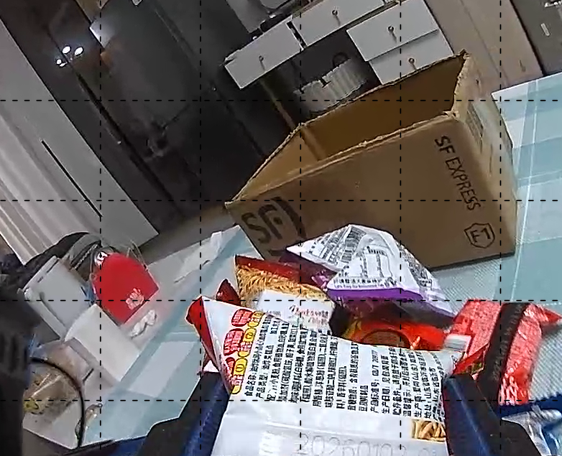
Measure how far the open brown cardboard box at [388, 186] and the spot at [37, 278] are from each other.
Best guess: 3.9 ft.
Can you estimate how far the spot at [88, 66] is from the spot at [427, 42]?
I get 8.2 ft.
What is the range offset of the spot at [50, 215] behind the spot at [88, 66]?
Depth difference is 2.9 ft.
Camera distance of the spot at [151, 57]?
Estimated at 8.6 ft.
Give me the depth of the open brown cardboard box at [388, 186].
About 1.0 ft from the camera.
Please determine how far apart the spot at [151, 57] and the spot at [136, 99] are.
Best guess: 1.4 ft.
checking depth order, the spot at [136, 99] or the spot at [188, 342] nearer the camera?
The spot at [188, 342], I think.
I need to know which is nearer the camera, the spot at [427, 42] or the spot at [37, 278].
It looks like the spot at [37, 278] is nearer.
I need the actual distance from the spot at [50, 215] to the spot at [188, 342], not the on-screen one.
13.3 ft or so.
